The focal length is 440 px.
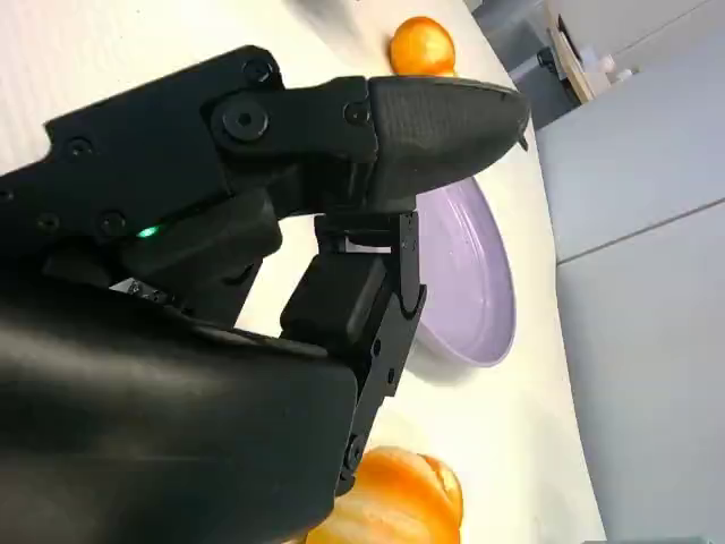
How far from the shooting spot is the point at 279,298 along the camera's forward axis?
20.2 centimetres
